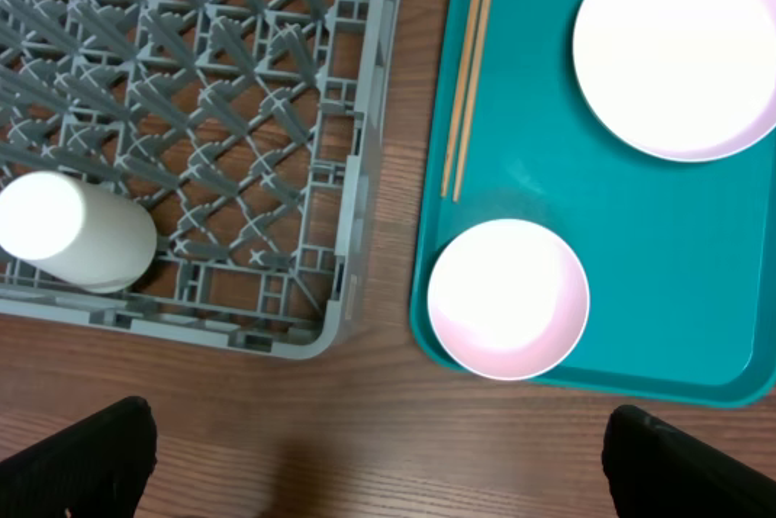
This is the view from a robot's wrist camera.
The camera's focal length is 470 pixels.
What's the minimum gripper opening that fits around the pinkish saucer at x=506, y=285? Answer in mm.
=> 119 mm
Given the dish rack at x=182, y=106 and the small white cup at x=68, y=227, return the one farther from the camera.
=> the dish rack
